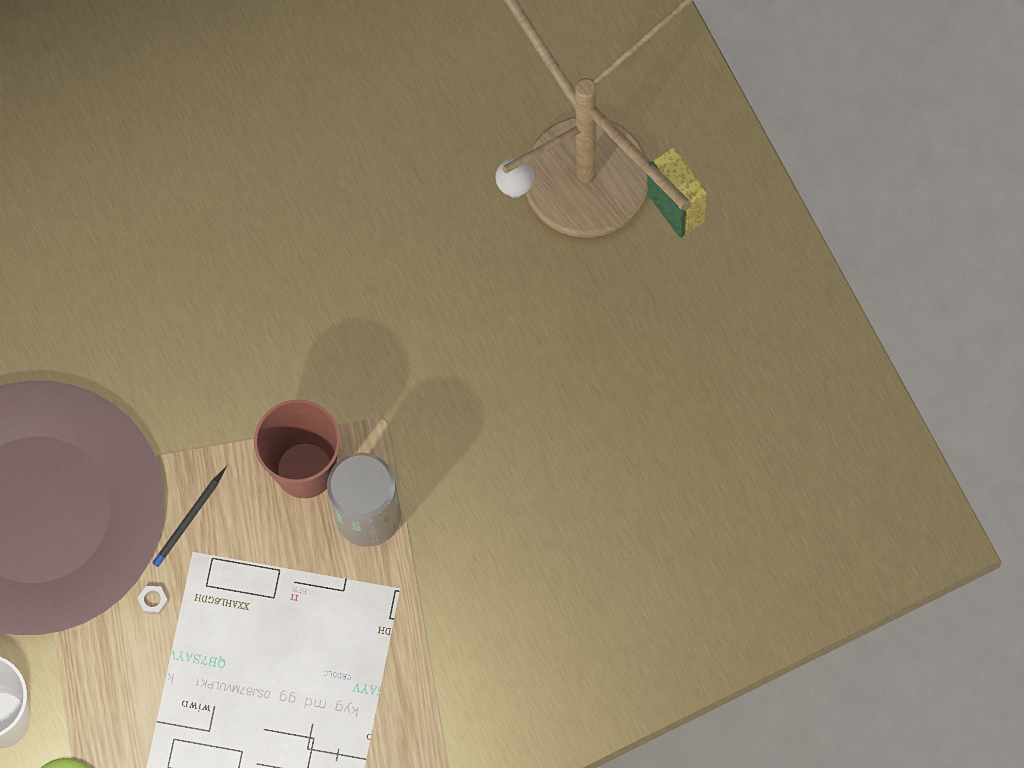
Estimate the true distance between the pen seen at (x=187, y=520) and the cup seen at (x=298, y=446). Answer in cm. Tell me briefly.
Around 13 cm, point to point.
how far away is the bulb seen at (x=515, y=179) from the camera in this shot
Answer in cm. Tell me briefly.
Approximately 376 cm.
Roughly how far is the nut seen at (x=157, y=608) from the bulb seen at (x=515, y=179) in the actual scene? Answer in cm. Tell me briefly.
It comes to 55 cm.
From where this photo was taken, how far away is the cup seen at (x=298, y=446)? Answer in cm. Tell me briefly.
Roughly 386 cm from the viewpoint.
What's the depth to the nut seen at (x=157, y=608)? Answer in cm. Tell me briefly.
Depth: 381 cm.
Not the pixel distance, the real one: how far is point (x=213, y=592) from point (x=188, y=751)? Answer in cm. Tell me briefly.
Roughly 16 cm.
